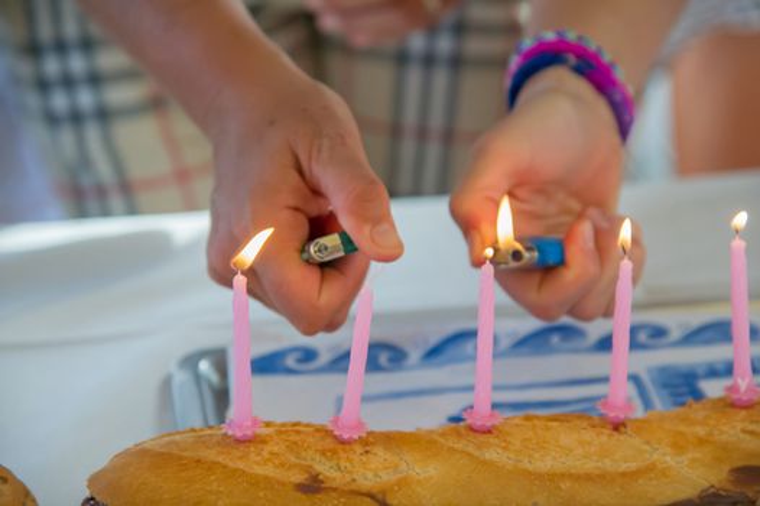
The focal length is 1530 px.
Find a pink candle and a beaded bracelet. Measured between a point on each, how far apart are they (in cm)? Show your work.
Pink candle: at (243, 346), depth ~ 54.0 cm
Beaded bracelet: at (578, 64), depth ~ 76.2 cm
Offset in the image plane ~ 19.5 cm
Depth offset = 76.2 - 54.0 = 22.2 cm
Total distance = sqrt(offset in the image plane**2 + depth offset**2) = sqrt(19.5**2 + 22.2**2) = 29.5 cm
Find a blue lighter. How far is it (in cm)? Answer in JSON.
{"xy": [528, 253], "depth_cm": 64.6}
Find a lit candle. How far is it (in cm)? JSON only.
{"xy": [487, 328], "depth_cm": 55.3}
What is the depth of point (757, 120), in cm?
93.0
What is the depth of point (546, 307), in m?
0.686
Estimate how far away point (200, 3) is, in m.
0.704
